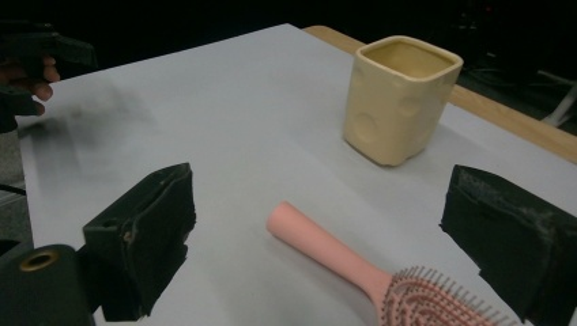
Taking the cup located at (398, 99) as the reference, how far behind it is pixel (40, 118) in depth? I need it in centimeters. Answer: 12.6 cm
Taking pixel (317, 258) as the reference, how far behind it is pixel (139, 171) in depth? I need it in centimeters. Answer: 9.1 cm
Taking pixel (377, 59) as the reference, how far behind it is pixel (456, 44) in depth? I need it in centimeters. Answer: 133.4 cm
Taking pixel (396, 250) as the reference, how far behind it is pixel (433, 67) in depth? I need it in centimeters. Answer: 4.8 cm
